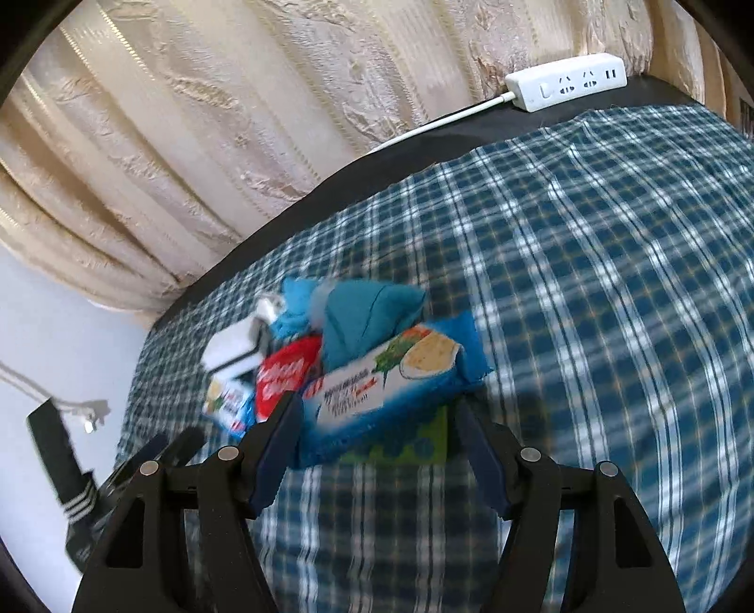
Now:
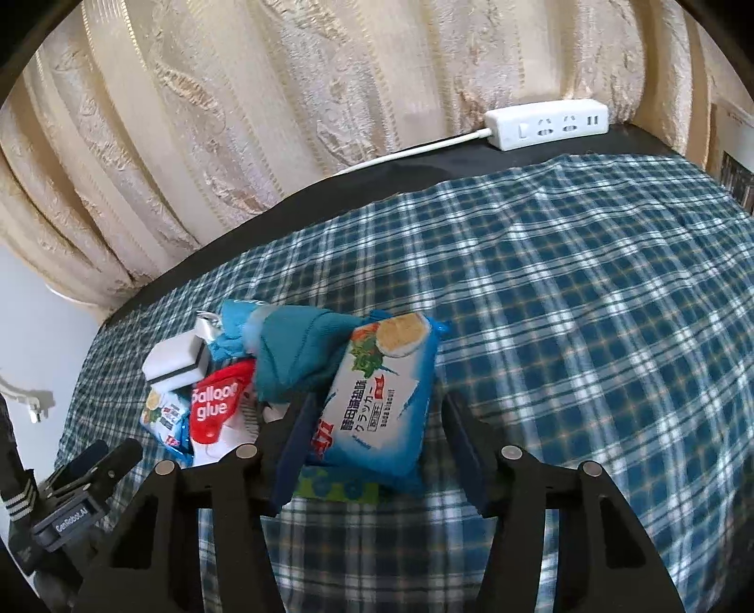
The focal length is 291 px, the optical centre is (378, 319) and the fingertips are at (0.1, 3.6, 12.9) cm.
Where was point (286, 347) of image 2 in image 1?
[352, 318]
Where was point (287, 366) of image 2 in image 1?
[355, 335]
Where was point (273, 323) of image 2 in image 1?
[336, 296]
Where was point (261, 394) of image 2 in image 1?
[329, 367]
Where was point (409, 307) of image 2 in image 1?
[461, 271]
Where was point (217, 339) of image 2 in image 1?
[280, 317]
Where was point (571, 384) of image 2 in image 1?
[621, 333]
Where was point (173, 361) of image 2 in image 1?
[233, 348]
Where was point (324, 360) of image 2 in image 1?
[392, 327]
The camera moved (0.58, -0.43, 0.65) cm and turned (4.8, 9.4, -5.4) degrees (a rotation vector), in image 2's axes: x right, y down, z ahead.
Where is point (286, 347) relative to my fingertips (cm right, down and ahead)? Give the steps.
Match in image 1: (352, 318)
Lens distortion: too large to triangulate
Depth by eye ≈ 13.9 cm
Right of the camera ≈ -4.6 cm
Down from the camera ≈ 1.4 cm
Offset = (right, down, depth) - fingertips = (-4.6, 1.4, 13.9) - (0.1, 3.6, 12.9) = (-4.7, -2.2, 1.0) cm
Between the fingers? no
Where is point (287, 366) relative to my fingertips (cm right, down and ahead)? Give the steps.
Match in image 1: (355, 335)
Lens distortion: too large to triangulate
Depth by eye ≈ 13.4 cm
Right of the camera ≈ -4.4 cm
Down from the camera ≈ 2.2 cm
Offset = (right, down, depth) - fingertips = (-4.4, 2.2, 13.4) - (0.1, 3.6, 12.9) = (-4.5, -1.4, 0.5) cm
Between the fingers? maybe
